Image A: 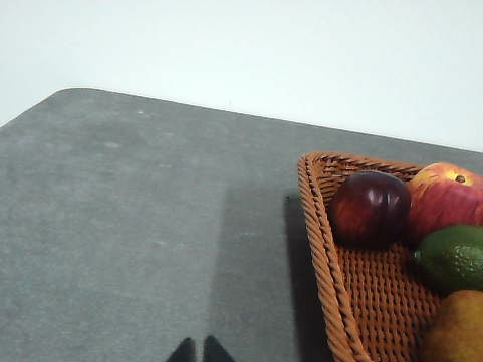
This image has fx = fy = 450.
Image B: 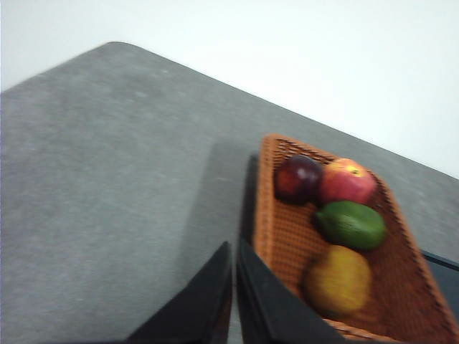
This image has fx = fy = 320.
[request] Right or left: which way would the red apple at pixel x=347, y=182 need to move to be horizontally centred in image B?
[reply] left
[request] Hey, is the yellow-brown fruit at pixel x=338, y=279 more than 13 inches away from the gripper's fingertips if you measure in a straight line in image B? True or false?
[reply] false
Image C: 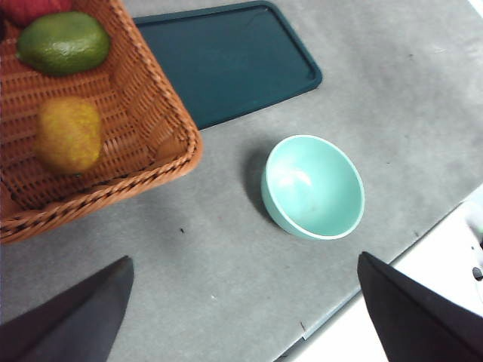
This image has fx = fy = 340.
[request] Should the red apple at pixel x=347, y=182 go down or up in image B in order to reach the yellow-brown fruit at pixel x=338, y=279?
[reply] down
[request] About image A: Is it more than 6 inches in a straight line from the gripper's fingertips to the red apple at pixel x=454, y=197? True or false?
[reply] true
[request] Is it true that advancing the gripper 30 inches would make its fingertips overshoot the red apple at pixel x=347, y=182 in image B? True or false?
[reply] true
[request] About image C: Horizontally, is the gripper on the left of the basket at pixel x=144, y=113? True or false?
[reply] false
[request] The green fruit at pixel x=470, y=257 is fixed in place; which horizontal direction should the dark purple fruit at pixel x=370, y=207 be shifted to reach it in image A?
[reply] right
